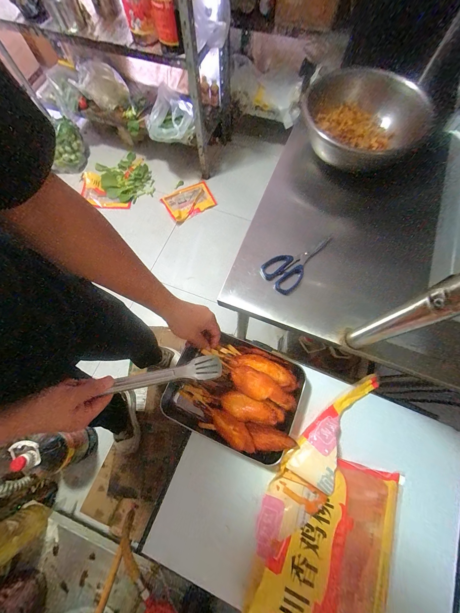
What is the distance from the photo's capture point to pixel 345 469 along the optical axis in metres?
0.450

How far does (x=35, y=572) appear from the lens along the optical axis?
79.1cm

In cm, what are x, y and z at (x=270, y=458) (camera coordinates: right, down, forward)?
(7.4, 27.6, 43.3)

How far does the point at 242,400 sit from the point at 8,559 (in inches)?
40.04

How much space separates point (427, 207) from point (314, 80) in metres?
1.751

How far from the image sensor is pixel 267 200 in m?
0.803

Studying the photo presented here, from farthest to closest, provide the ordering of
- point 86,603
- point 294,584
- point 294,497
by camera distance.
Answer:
point 86,603, point 294,497, point 294,584

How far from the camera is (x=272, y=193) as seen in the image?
2.571ft

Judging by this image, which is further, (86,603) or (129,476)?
(129,476)

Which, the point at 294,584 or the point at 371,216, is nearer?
the point at 294,584

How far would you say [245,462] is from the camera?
0.477 m

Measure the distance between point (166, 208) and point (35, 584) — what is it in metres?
1.734

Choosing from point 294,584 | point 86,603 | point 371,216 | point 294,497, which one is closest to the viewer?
point 294,584

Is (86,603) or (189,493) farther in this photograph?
(86,603)

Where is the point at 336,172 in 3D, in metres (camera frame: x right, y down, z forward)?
(0.284, -0.359, 0.634)

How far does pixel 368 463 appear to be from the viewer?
1.640 ft

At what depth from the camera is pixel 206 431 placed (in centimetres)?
45.8

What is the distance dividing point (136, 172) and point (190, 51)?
2.552 feet

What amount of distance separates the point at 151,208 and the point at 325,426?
5.235ft

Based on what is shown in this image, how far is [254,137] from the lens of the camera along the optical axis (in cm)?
186.8

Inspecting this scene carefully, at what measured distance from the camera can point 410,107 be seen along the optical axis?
646 mm

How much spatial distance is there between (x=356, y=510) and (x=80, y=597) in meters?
0.991

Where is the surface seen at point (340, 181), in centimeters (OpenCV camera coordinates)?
(29.9, -33.9, 64.5)
